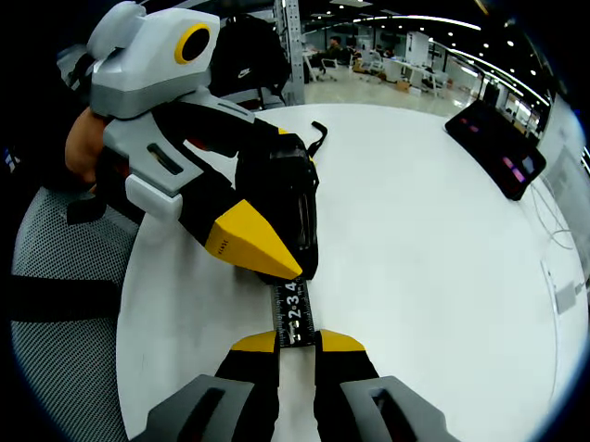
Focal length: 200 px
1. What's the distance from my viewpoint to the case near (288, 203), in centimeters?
About 9.8 cm.
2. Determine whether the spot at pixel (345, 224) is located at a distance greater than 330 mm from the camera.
No.
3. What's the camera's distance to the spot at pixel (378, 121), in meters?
About 0.314 m.
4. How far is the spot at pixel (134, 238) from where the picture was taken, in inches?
About 7.8 in.
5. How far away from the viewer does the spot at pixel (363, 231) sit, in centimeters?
About 17.1 cm.
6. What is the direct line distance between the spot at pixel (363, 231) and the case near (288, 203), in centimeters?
About 10.0 cm.
